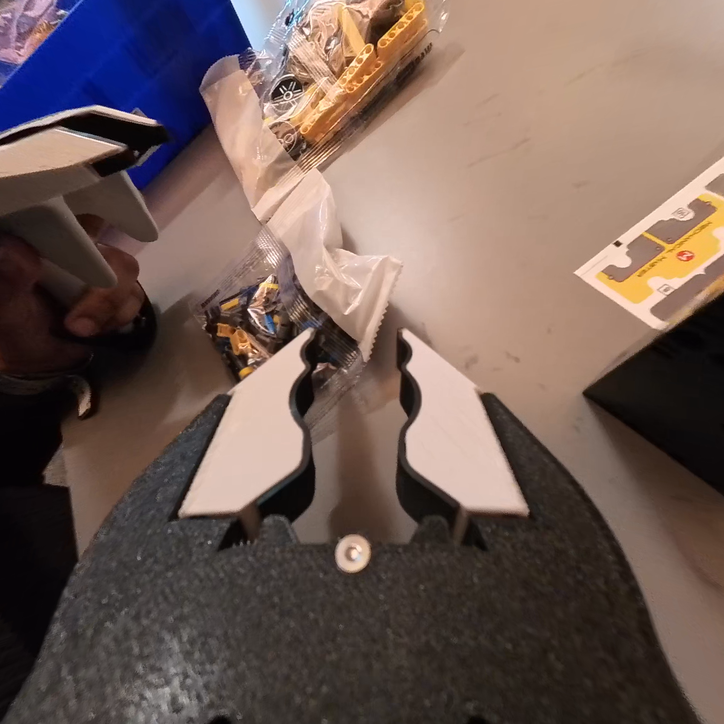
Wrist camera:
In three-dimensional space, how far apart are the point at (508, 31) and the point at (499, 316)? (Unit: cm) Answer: 21.2 cm
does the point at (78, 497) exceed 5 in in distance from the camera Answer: Yes
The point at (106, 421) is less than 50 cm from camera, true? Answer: Yes
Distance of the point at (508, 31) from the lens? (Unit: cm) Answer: 20.6 cm
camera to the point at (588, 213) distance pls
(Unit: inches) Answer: 5.9 in
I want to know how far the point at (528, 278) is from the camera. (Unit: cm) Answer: 15.1 cm
